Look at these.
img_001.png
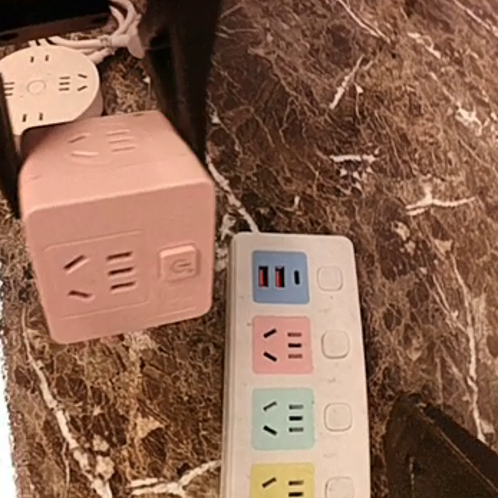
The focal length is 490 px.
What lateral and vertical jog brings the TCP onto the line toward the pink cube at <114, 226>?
0.020 meters left; 0.012 meters up
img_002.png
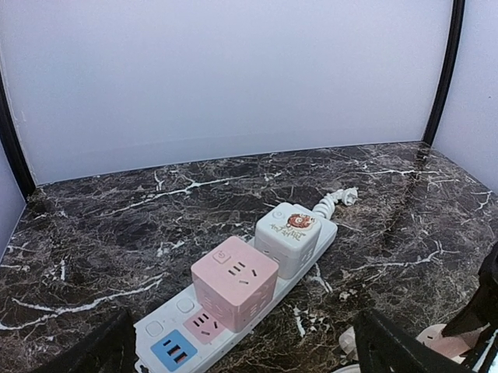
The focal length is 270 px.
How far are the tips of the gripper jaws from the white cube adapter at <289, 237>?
Approx. 0.175 meters
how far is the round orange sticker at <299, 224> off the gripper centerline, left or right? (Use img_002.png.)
0.058 meters right
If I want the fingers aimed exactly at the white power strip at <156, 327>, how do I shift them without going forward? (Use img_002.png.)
0.089 meters left; 0.134 meters down
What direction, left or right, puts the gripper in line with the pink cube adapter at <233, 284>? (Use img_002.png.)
Left
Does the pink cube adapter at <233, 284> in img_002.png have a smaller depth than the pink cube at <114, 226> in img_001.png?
No
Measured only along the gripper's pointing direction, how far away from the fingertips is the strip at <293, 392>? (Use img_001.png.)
Approx. 0.107 meters
